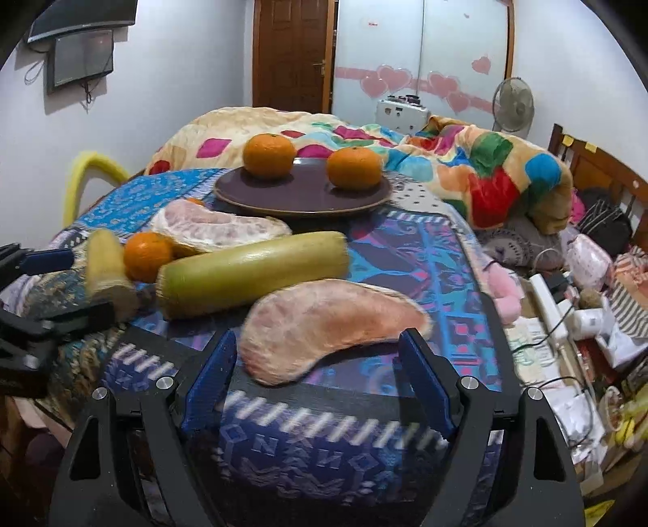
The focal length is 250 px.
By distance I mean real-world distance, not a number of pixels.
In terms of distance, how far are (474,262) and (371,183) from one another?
0.134 metres

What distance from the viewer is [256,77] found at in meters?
2.085

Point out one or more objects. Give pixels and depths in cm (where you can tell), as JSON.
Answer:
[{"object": "brown wooden door", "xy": [292, 53]}, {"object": "pomelo segment", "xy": [328, 326], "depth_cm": 11.7}, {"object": "dark wall-mounted screen", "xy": [81, 57]}, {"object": "standing fan", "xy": [513, 103]}]

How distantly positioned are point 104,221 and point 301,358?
12.47 inches

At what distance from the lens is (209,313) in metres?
0.134

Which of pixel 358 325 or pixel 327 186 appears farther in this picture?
pixel 327 186

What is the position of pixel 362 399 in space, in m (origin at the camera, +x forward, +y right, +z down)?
(0.102, 0.021, 0.059)

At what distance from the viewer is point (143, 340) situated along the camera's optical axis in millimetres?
113

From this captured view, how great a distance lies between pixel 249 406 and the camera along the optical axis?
9.5cm

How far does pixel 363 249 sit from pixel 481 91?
2243 mm

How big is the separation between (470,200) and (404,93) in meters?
1.685

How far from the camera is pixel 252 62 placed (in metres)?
1.969

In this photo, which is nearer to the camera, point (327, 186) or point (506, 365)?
point (506, 365)

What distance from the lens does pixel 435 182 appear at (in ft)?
1.607

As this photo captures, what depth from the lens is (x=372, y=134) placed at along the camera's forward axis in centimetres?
90.1

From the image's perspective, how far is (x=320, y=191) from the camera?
0.273m

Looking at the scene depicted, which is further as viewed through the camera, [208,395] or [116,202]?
[116,202]

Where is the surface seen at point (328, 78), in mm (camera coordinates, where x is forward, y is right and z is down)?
(1573, 91, -1509)
